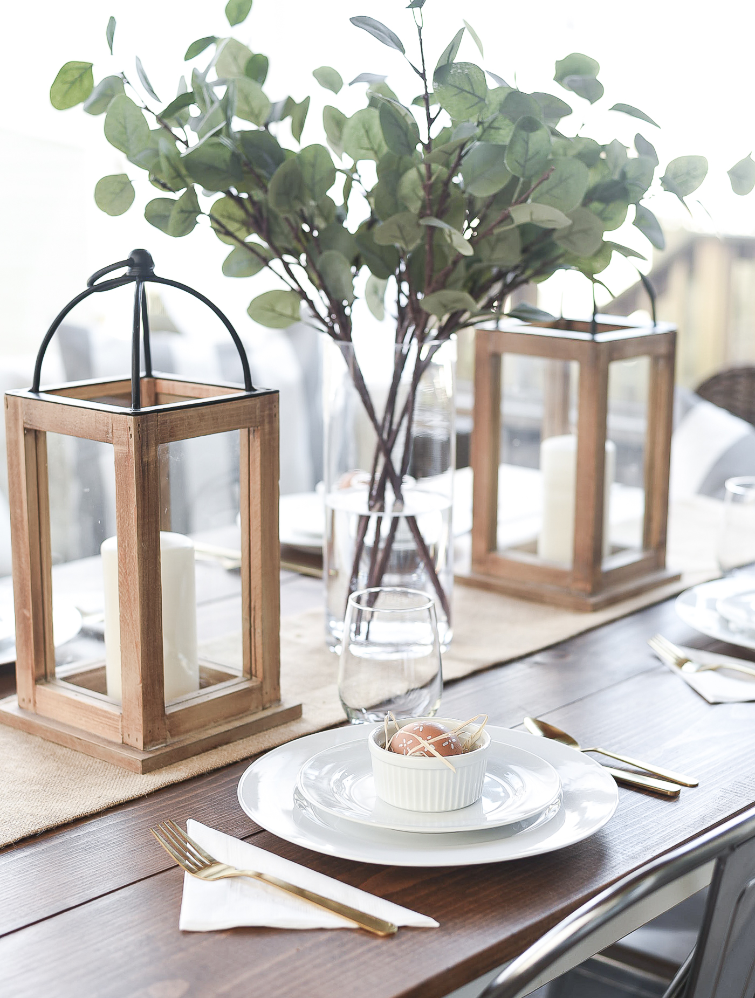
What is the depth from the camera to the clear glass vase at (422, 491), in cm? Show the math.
Opposite edges: (337, 343), (337, 651)
Actual size across the view ≈ 28.5 cm
Size in the image = 651 - 343 = 308 px
Focal length ≈ 2340 px
Depth = focal length × actual size / size in the image = 2340 × 28.5 / 308 = 216.5 cm
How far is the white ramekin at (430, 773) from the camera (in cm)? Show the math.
Opposite edges: (371, 767), (486, 771)
Actual size across the view ≈ 8.6 cm
Size in the image = √((486 - 371)² + (771 - 767)²) = 115 px
Depth = focal length × actual size / size in the image = 2340 × 8.6 / 115 = 175.0 cm
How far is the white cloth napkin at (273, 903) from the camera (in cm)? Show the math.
Opposite edges: (181, 904), (438, 924)
Actual size across the view ≈ 18.5 cm
Size in the image = √((438 - 181)² + (924 - 904)²) = 258 px
Depth = focal length × actual size / size in the image = 2340 × 18.5 / 258 = 167.8 cm
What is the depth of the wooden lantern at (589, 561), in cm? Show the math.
Opposite edges: (569, 319), (569, 608)
Actual size across the view ≈ 29.2 cm
Size in the image = 608 - 319 = 289 px
Depth = focal length × actual size / size in the image = 2340 × 29.2 / 289 = 236.4 cm
